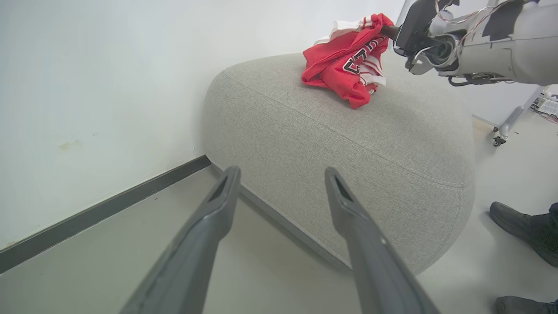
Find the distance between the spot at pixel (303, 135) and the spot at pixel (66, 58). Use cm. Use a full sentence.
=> The direct distance between the spot at pixel (303, 135) and the spot at pixel (66, 58) works out to 38.8 cm.
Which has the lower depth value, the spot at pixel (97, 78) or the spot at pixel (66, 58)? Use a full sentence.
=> The nearer to the camera, of the spot at pixel (97, 78) and the spot at pixel (66, 58), is the spot at pixel (66, 58).
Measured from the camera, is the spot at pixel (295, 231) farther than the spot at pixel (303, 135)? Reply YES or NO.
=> YES.
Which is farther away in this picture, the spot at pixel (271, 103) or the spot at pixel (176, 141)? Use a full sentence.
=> Given the spot at pixel (271, 103) and the spot at pixel (176, 141), the farther one from the lens is the spot at pixel (176, 141).
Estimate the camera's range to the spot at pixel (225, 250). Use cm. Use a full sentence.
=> From the viewpoint of this photo, the spot at pixel (225, 250) is 49.3 cm away.
